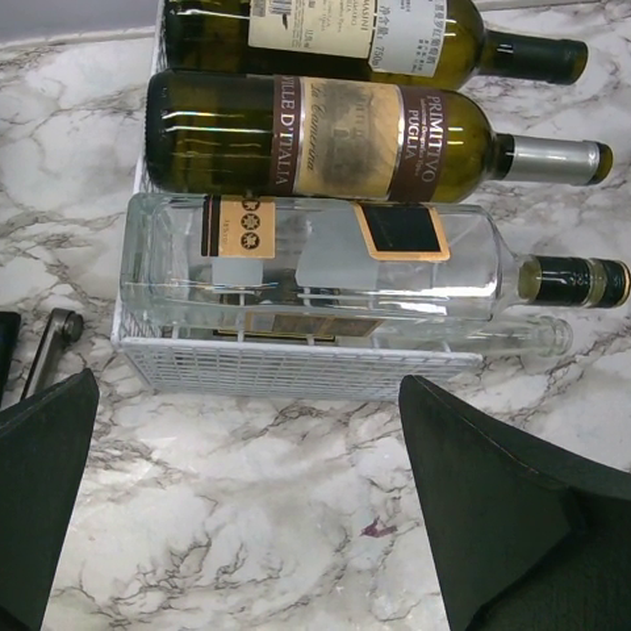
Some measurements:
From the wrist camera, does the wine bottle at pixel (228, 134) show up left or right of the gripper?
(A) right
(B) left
B

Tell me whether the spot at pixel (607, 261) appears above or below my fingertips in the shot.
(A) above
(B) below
A

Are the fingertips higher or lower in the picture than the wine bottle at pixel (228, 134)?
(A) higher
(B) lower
B

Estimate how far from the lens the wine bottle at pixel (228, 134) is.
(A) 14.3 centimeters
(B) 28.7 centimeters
B

